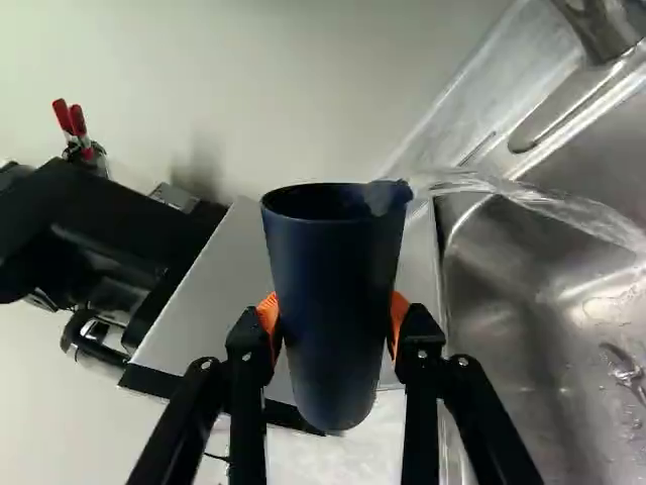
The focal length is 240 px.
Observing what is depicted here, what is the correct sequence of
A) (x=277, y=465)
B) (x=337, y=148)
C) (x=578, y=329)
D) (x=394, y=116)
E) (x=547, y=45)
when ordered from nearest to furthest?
(x=547, y=45) < (x=578, y=329) < (x=394, y=116) < (x=337, y=148) < (x=277, y=465)

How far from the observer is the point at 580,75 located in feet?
0.818

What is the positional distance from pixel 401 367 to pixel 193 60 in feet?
1.764

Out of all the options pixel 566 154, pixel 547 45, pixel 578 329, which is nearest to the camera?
pixel 566 154

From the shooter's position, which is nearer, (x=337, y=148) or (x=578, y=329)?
(x=578, y=329)

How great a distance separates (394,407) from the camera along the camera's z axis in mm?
309

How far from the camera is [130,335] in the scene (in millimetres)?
333

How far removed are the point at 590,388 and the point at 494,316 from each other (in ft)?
0.435

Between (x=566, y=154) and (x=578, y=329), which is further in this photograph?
(x=578, y=329)

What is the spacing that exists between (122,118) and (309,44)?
1.426ft

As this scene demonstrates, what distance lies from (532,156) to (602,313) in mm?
234

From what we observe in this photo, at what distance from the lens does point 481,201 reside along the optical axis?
1.079 ft

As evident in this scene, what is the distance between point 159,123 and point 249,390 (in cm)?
60.1

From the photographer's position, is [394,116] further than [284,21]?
Yes

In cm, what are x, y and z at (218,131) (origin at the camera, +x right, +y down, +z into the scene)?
(-23.0, -24.4, 48.8)

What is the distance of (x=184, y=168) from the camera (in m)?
0.576

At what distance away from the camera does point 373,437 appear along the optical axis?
319 millimetres

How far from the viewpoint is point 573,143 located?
0.254 metres

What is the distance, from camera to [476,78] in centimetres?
33.0

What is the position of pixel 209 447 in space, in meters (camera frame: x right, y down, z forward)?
(-0.395, 0.629, 0.769)

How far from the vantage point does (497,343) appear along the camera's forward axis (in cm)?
31.3

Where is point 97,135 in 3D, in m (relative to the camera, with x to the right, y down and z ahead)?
(-0.542, -0.269, 0.545)

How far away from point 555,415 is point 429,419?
321 mm
